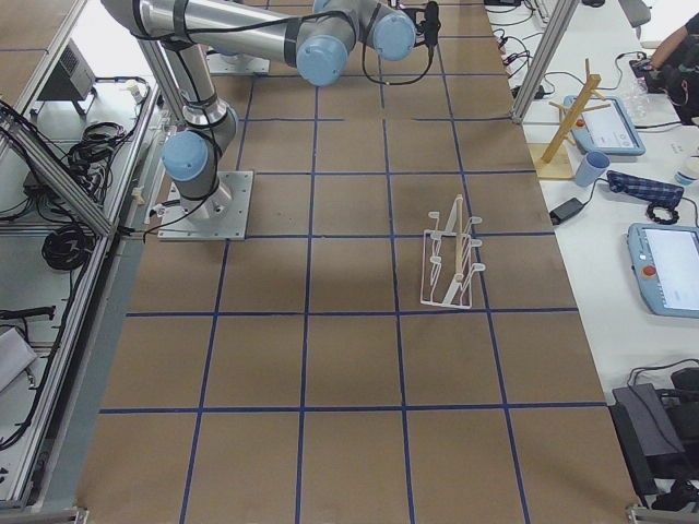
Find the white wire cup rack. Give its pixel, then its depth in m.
(447, 269), 1.118 m
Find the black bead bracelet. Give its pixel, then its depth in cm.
(650, 209), 130.8 cm
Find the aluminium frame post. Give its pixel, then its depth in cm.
(559, 21), 110.3 cm
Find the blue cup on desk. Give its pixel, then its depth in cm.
(593, 164), 129.8 cm
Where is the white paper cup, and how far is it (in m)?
(687, 171), 1.310 m
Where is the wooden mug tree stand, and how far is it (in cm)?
(554, 161), 140.1 cm
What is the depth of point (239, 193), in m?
1.241
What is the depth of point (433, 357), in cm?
100.2
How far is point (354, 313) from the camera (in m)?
1.059
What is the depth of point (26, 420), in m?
1.549
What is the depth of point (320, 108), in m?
1.449
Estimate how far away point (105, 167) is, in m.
2.152
